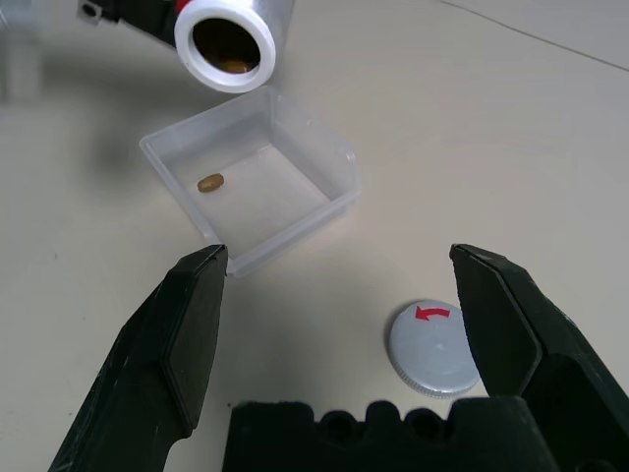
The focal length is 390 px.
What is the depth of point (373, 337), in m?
0.216
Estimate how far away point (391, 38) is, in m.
0.411
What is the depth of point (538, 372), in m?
0.076
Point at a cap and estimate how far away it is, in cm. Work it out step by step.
Position in the image: (428, 348)
Endpoints: (416, 302), (443, 397)
Span in the image = √((443 − 416)² + (397 − 302)²) = 99 px
True span ≈ 4.9 cm
Distance from the camera = focal length × true span / span in the image = 390 × 4.9 / 99 = 19.3 cm
